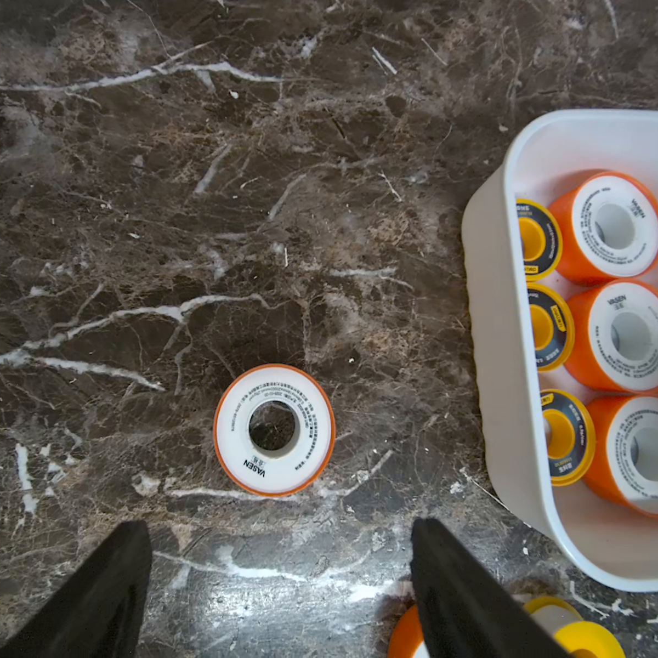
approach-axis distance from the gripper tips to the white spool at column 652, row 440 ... 11.9 cm
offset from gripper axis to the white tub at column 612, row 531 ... 20.7 cm right, then 11.8 cm down
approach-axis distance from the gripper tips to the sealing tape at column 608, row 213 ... 19.8 cm
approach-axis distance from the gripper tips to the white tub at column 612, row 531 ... 8.7 cm
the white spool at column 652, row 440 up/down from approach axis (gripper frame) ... 8.0 cm down
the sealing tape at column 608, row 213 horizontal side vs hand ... right
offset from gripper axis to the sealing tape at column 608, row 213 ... 22.9 cm right, then 4.0 cm up
